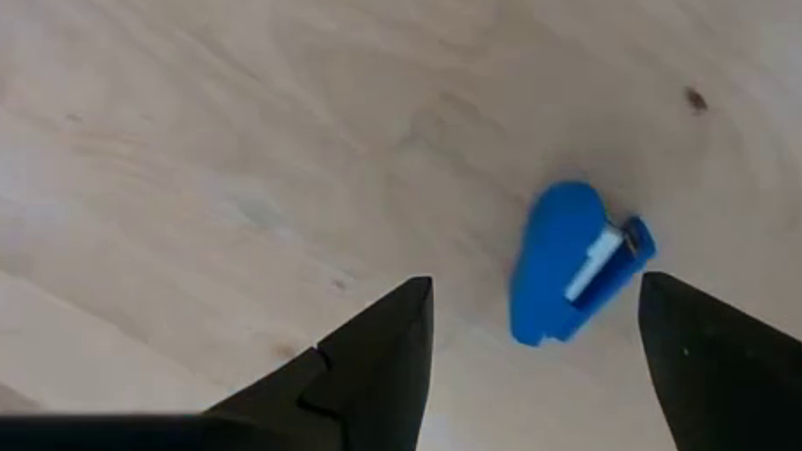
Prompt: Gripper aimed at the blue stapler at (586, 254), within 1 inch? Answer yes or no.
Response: Yes

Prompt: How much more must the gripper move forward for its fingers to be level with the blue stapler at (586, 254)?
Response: 0.8 inches

